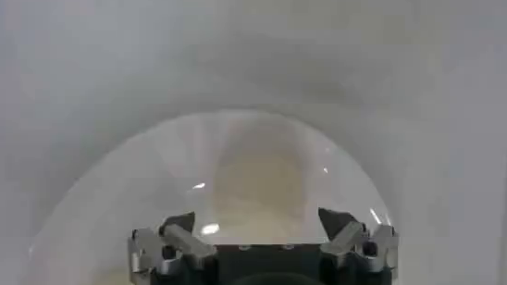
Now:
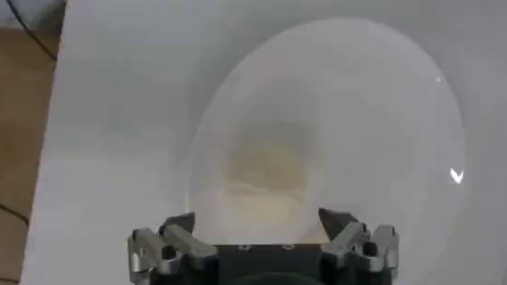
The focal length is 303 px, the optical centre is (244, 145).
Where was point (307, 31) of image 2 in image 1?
[177, 124]
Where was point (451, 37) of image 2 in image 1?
[362, 104]
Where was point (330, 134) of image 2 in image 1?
[224, 238]
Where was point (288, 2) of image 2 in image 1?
[151, 94]
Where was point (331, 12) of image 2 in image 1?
[208, 97]
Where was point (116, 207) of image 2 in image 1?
out of view
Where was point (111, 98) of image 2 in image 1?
out of view
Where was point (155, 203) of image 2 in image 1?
out of view
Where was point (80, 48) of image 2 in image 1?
out of view
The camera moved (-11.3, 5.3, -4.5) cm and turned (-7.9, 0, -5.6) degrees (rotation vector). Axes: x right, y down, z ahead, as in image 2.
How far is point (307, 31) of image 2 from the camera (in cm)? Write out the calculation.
Match in image 1: (177, 124)
Lens distortion: small
With the camera's turn undone = (177, 124) rotated by (7.9, 0, 5.6) degrees = (180, 75)
Parallax in x = 180 - 307 = -127 px
Pixels from centre = 180 - 244 = -64 px
Depth = (focal length × move right - pixels from centre × move ahead) / parallax = (303 × (-11.3) - (-64) × (-4.5)) / (-127) = (-3423.9 - 288) / (-127) = -3711.9 / (-127) = 29.2 cm
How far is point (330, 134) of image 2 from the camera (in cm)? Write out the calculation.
Match in image 1: (224, 238)
Lens distortion: small
With the camera's turn undone = (224, 238) rotated by (7.9, 0, 5.6) degrees = (218, 192)
Parallax in x = 218 - 330 = -112 px
Pixels from centre = 218 - 244 = -26 px
Depth = (focal length × move right - pixels from centre × move ahead) / parallax = (303 × (-11.3) - (-26) × (-4.5)) / (-112) = (-3423.9 - 117) / (-112) = -3540.9 / (-112) = 31.6 cm
